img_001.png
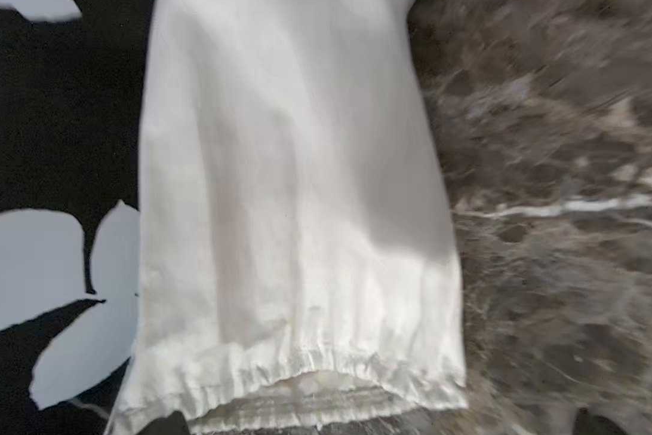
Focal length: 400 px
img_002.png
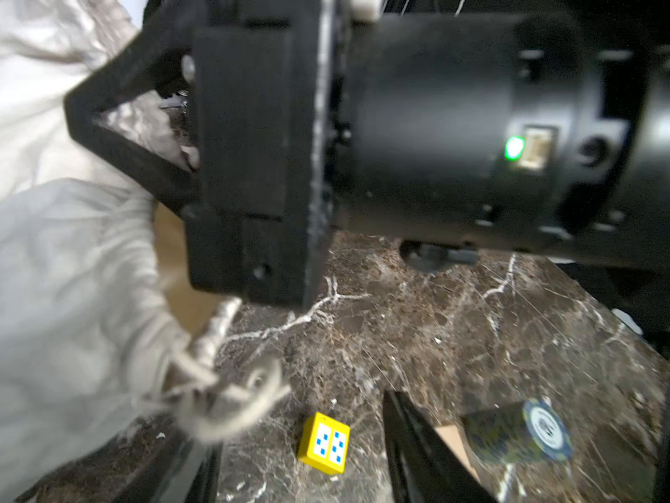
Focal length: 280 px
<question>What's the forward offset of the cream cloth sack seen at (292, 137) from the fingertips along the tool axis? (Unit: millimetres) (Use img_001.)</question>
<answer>129</answer>
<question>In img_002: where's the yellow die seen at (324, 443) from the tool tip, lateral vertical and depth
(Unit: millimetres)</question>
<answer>right by 16, then down by 132, then forward by 63</answer>
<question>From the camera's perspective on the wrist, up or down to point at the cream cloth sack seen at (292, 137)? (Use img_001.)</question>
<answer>up</answer>
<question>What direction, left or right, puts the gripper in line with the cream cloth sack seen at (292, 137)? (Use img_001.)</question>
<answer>left</answer>
